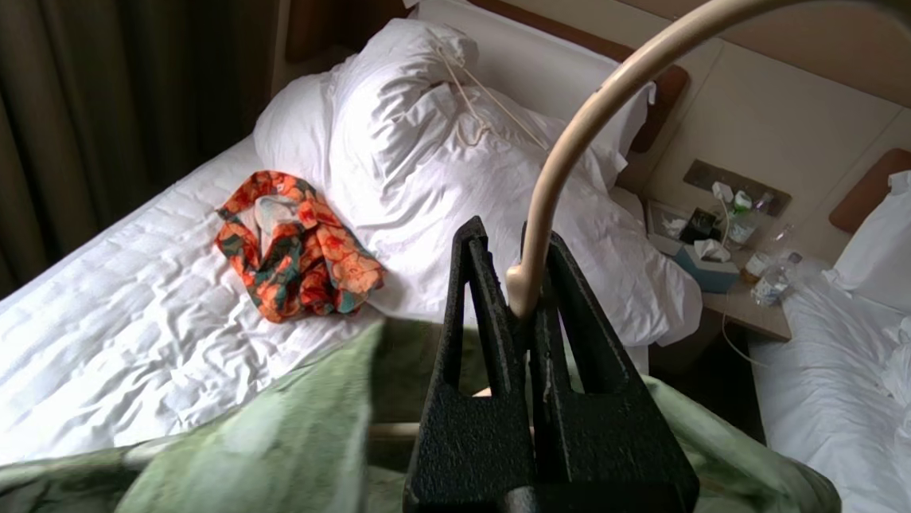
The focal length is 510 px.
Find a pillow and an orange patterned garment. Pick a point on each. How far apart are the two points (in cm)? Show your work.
Pillow: pixel (910, 255), depth ≈ 154.7 cm
Orange patterned garment: pixel (301, 263), depth ≈ 98.2 cm
Offset across the image ≈ 167.1 cm
Depth offset = 154.7 − 98.2 = 56.5 cm
Total distance = √(offset across the image² + depth offset²) = √(167.1² + 56.5²) = 176.4 cm
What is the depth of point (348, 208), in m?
1.087
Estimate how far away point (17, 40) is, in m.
1.336
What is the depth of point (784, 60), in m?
1.491
